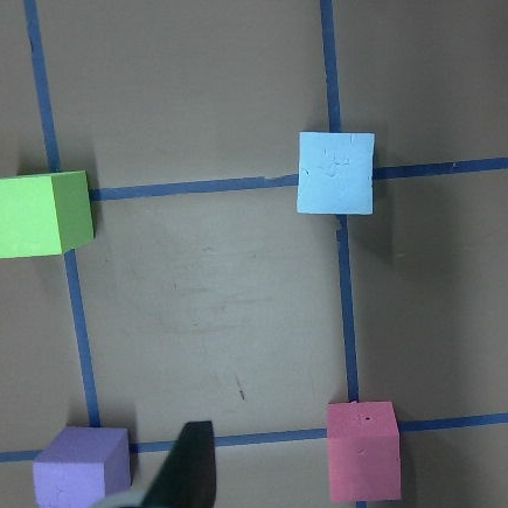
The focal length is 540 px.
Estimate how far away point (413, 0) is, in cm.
44.4
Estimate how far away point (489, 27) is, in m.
0.449
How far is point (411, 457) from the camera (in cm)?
51.3
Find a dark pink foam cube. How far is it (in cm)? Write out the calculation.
Position in the image: (362, 429)
Edge pixels: (328, 452), (398, 450)
Size in the image = sqrt((398 - 328)**2 + (452 - 450)**2) = 70 px
Real size ~ 5.9 cm
Depth = focal length * real size / size in the image = 540 * 5.9 / 70 = 45.5 cm
